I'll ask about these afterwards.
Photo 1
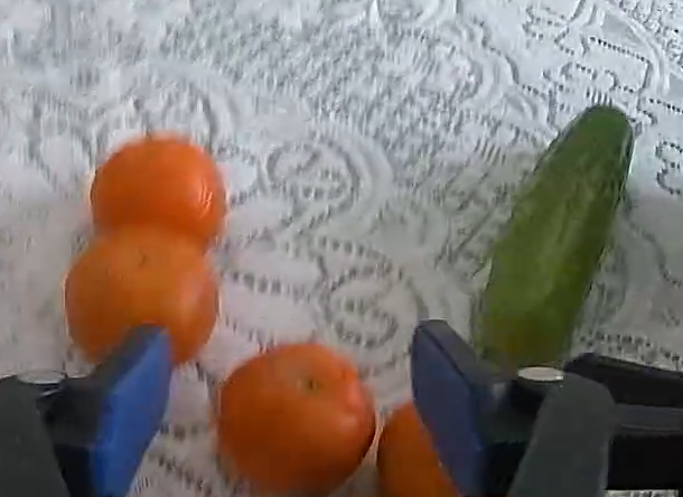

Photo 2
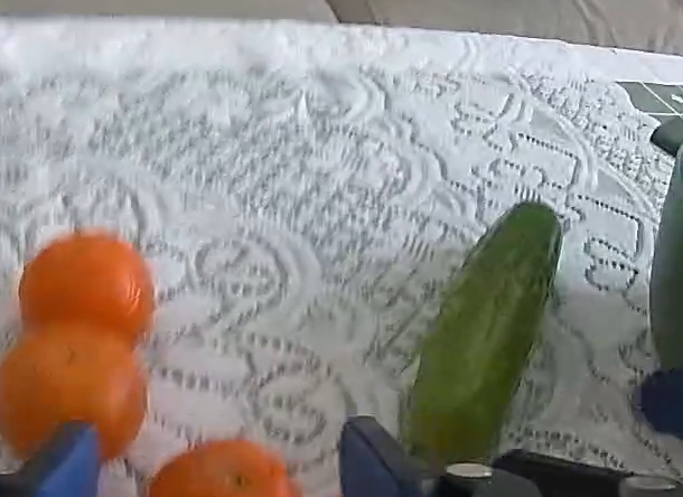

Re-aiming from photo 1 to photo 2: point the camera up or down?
up
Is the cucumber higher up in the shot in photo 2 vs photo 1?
no
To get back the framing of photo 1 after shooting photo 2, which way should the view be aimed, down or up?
down
